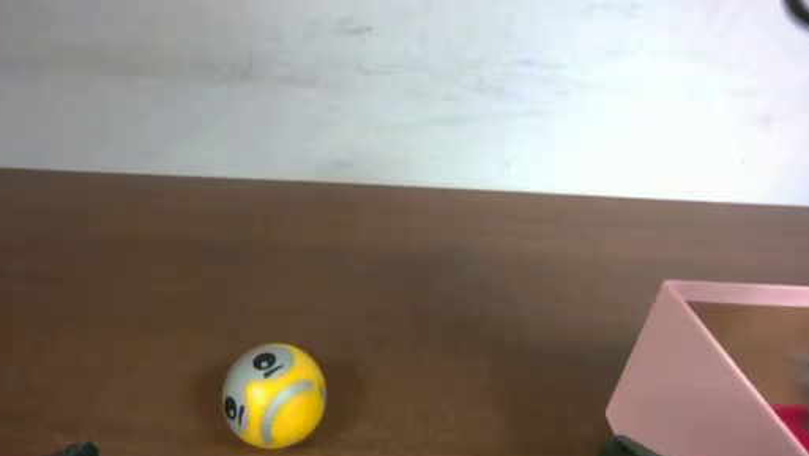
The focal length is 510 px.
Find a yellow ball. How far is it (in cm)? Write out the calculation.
Position in the image: (275, 385)
Endpoints: (274, 344), (274, 448)
Apparent size = 448 − 344 = 104 px
Real size ≈ 5.7 cm
Distance from the camera = focal length × real size / apparent size = 510 × 5.7 / 104 = 28.0 cm
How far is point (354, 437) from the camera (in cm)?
30.6
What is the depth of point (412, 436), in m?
0.309
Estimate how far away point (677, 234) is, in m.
0.535
